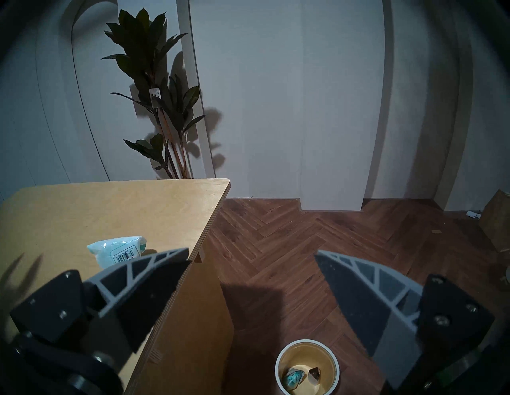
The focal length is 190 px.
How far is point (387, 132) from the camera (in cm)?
139.0
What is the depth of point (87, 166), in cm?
177.6
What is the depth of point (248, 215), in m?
1.638
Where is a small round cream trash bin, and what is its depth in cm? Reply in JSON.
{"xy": [306, 355], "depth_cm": 65.2}
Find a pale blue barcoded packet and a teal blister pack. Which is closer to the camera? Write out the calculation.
Pale blue barcoded packet: pixel (118, 249), depth ≈ 25.9 cm
Teal blister pack: pixel (294, 378), depth ≈ 61.1 cm
Comparison: 25.9 < 61.1
Answer: pale blue barcoded packet
